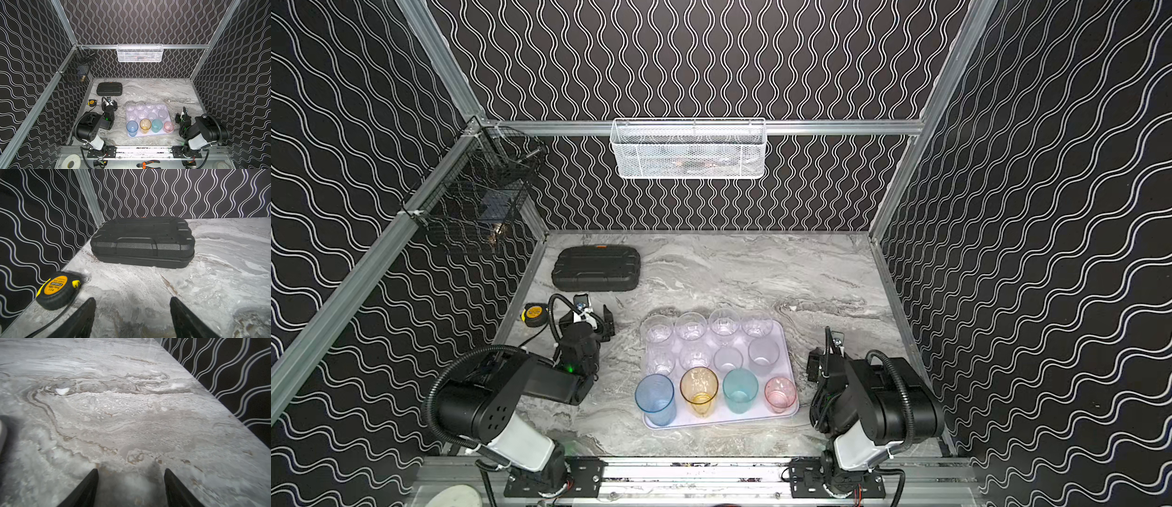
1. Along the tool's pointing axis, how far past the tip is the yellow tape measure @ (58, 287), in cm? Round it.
7cm
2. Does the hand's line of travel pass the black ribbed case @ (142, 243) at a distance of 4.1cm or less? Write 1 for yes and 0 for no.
1
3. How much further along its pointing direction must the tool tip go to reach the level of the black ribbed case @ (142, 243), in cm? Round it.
12cm
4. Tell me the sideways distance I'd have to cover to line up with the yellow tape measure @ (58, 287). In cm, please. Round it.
15cm to the left
